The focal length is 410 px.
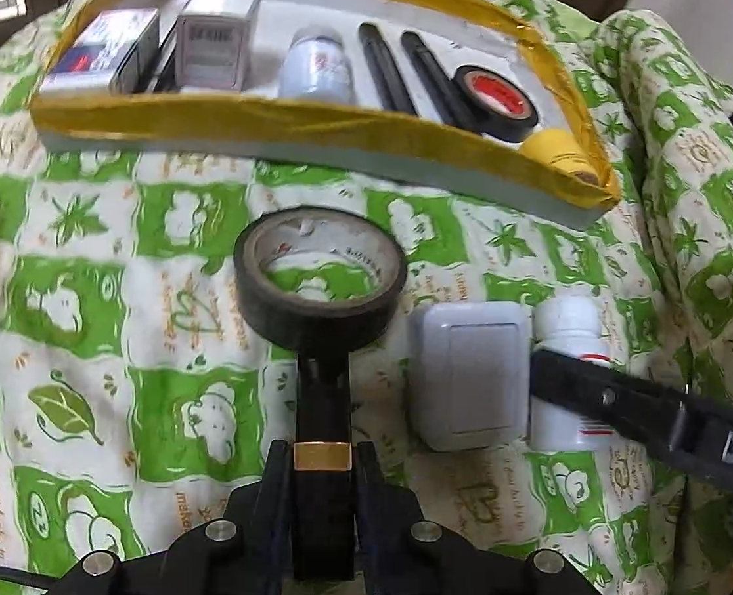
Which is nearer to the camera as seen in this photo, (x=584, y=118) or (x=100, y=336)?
(x=100, y=336)

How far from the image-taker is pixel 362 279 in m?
0.156

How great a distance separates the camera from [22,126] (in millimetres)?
125

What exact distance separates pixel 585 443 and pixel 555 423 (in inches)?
0.65

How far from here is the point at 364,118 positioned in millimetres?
145

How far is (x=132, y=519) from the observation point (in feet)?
0.286

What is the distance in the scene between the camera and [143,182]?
0.141 meters

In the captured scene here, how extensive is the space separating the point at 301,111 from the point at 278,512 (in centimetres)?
13.3

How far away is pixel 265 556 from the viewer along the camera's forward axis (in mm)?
64

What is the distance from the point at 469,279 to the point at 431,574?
125 mm

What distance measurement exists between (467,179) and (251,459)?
149 millimetres

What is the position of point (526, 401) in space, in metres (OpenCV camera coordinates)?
(0.056, 0.034, 0.128)

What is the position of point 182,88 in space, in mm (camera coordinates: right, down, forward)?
(-89, -111, 172)

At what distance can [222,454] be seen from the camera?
111 mm

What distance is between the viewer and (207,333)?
127 millimetres

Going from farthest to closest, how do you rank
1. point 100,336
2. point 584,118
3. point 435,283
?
1. point 584,118
2. point 435,283
3. point 100,336

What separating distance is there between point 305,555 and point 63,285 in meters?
0.117

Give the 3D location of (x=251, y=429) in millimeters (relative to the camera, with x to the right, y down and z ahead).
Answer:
(-36, 42, 119)

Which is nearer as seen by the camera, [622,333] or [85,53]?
[85,53]

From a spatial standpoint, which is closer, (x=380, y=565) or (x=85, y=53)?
(x=380, y=565)

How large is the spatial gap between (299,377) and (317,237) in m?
0.058

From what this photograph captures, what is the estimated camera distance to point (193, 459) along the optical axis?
10.5 cm

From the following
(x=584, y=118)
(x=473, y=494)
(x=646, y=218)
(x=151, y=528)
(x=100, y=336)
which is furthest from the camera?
(x=646, y=218)
